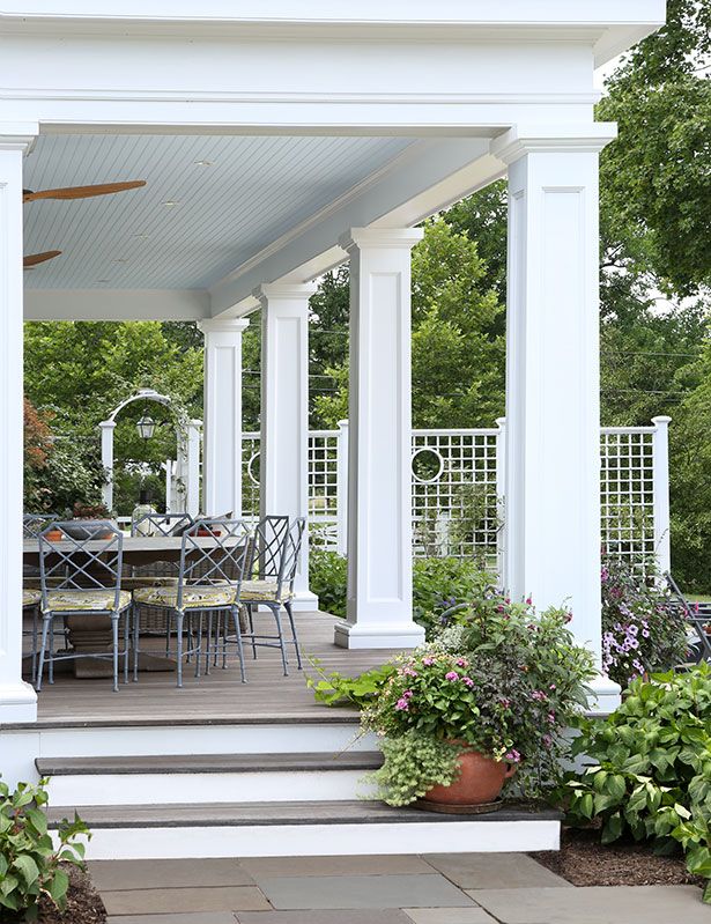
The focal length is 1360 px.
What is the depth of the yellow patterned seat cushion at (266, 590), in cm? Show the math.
Edge pixels: (240, 592), (293, 592)
Real size ≈ 31.0 cm
Apparent size = 293 - 240 = 53 px
Distance from the camera = focal length * real size / apparent size = 1360 * 31.0 / 53 = 795.5 cm
